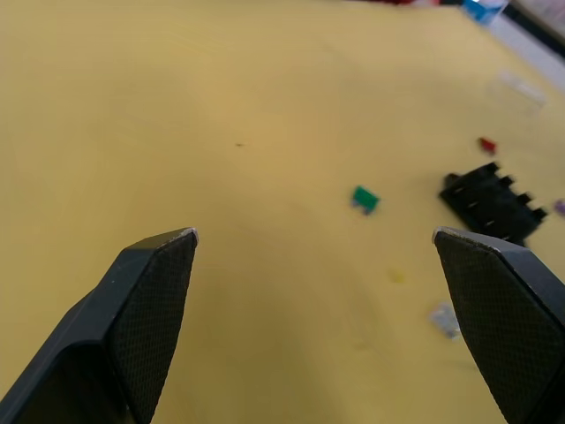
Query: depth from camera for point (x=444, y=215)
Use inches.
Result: 10.4 inches or so.
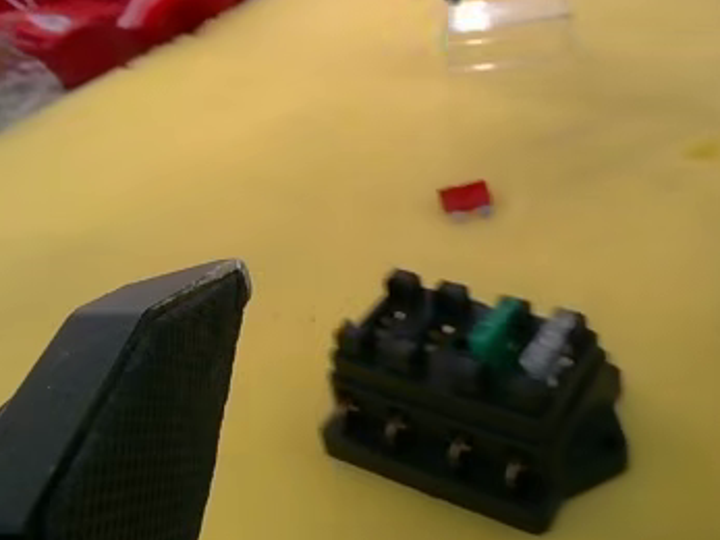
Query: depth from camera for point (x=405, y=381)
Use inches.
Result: 7.8 inches or so.
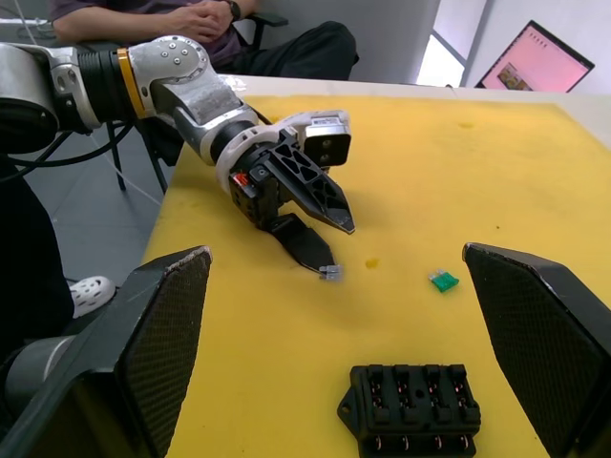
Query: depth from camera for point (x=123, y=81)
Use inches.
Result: 11.9 inches or so.
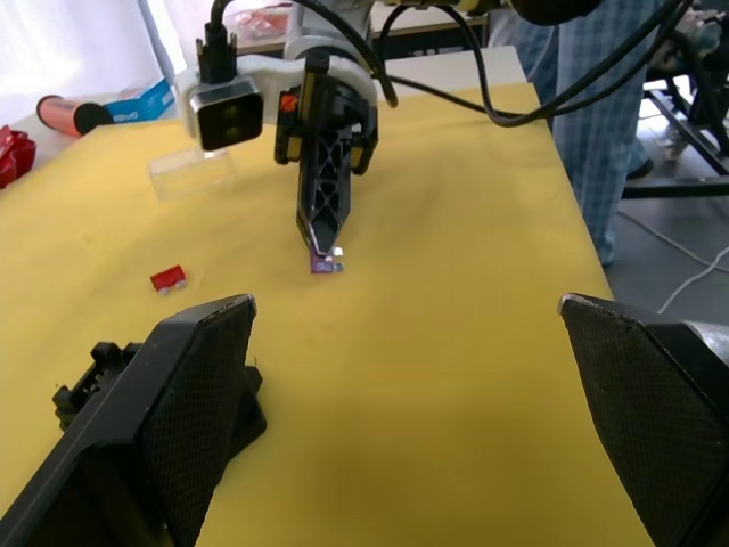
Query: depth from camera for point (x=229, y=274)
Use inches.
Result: 10.6 inches or so.
